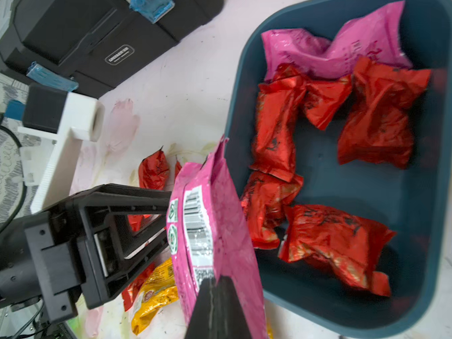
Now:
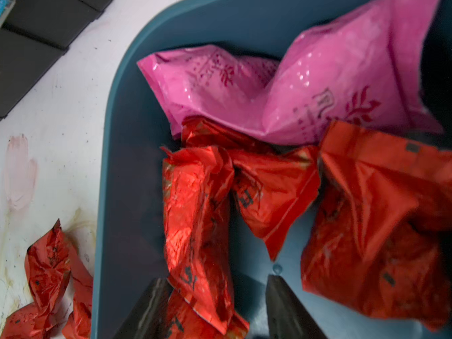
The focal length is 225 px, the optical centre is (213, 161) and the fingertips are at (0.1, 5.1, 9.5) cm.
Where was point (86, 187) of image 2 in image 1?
[182, 129]
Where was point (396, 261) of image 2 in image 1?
[386, 124]
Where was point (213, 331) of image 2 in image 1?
[282, 181]
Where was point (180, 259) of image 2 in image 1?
[267, 140]
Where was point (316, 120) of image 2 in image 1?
[352, 55]
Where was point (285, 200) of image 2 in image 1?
[332, 103]
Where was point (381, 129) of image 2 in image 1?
[382, 63]
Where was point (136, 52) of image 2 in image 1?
[262, 29]
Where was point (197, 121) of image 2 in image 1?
[286, 67]
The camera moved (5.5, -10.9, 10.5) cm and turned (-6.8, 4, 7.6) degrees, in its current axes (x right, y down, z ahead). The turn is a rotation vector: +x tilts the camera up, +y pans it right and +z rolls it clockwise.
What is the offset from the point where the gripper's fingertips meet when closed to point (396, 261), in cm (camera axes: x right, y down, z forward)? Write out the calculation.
Match in image 1: (386, 124)
Lens distortion: small
With the camera's turn undone = (386, 124) rotated by (6.8, -4, -7.6) degrees = (359, 77)
Disparity in y = 77 - 261 = -184 px
Pixels from centre = 77 - 161 = -84 px
Depth = (focal length · move down - pixels from centre · move ahead) / disparity = (225 · (-10.9) - (-84) · 10.5) / (-184) = (-2452.5 - (-882)) / (-184) = -1570.5 / (-184) = 8.5 cm
Right of the camera ≈ 6.9 cm
Down from the camera ≈ 3.6 cm
Offset = (right, down, depth) - fingertips = (6.9, 3.6, 8.5) - (0.1, 5.1, 9.5) = (6.8, -1.5, -1.0) cm
If I closed now, would that point be between the fingertips? no
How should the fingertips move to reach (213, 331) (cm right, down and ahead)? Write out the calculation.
Match in image 1: (282, 181)
Lens distortion: small
With the camera's turn undone = (282, 181) rotated by (6.8, -4, -7.6) degrees = (265, 146)
Disparity in y = 146 - 331 = -185 px
Pixels from centre = 146 - 161 = -15 px
Depth = (focal length · move down - pixels from centre · move ahead) / disparity = (225 · (-10.9) - (-15) · 10.5) / (-185) = (-2452.5 - (-157.5)) / (-185) = -2295 / (-185) = 12.4 cm
Right of the camera ≈ 0.0 cm
Down from the camera ≈ 8.7 cm
Offset = (right, down, depth) - fingertips = (0.0, 8.7, 12.4) - (0.1, 5.1, 9.5) = (-0.1, 3.6, 2.9) cm
If I closed now, would that point be between the fingertips? no
